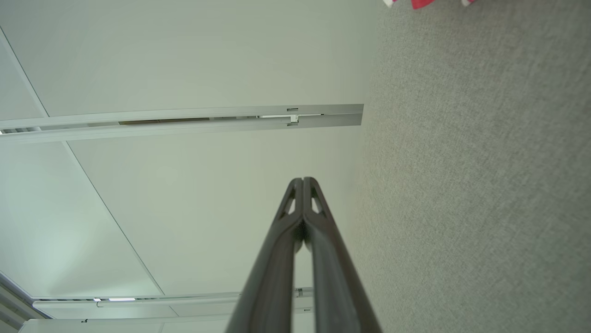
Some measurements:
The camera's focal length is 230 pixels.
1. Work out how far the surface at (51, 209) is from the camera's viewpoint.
82.1 cm
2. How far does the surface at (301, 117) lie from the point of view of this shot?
73.0 cm
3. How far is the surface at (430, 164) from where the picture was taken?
20.2 cm
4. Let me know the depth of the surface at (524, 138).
12.1 cm
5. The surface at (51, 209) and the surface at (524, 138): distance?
128.2 cm
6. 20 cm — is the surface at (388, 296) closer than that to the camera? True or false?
false
